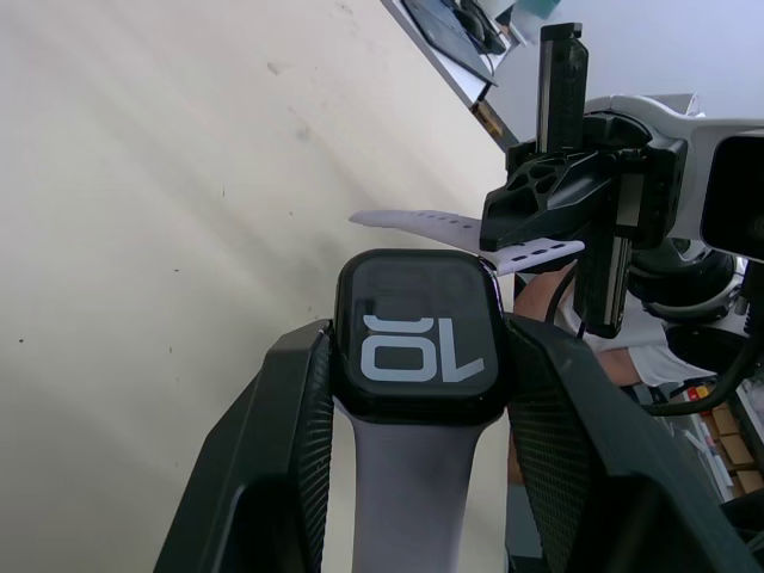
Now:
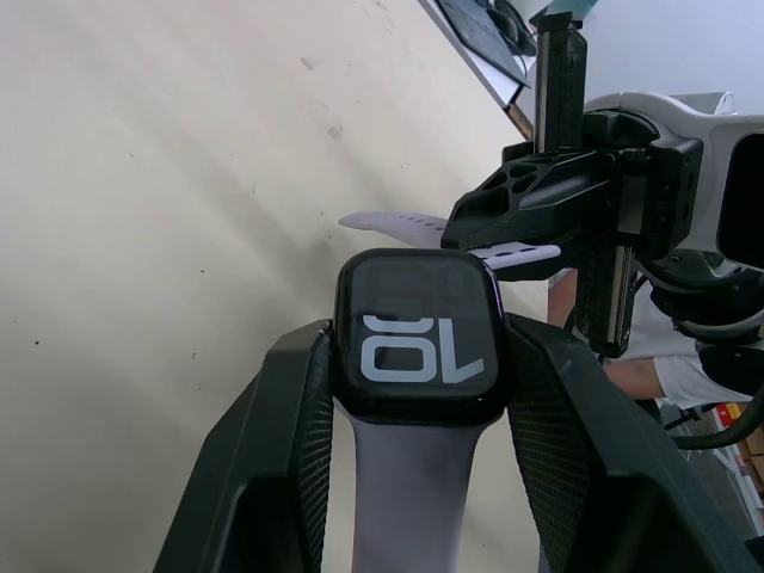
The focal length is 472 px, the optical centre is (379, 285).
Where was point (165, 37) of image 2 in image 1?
[129, 44]
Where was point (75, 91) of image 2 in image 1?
[40, 100]
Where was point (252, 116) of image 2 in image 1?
[220, 121]
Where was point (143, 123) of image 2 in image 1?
[111, 130]
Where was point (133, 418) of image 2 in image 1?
[110, 419]
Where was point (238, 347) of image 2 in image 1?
[213, 348]
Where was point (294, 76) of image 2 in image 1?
[261, 81]
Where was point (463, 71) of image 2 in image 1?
[431, 72]
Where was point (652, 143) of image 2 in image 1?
moved
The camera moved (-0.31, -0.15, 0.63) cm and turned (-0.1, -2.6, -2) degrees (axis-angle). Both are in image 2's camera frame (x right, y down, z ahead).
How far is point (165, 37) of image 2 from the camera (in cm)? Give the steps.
Match in image 1: (129, 44)
Lens distortion: small
Corrected for the turn = (129, 44) rotated by (0.1, 2.6, 2) degrees = (164, 40)
Shift in y = 40 − 37 = 3 px, too small to triangulate
Depth by eye ≈ 20.9 cm
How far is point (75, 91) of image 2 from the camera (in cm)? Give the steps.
Match in image 1: (40, 100)
Lens distortion: small
Corrected for the turn = (40, 100) rotated by (0.1, 2.6, 2) degrees = (78, 94)
Shift in x = 78 − 75 = 3 px, too small to triangulate
Depth by eye ≈ 16.5 cm
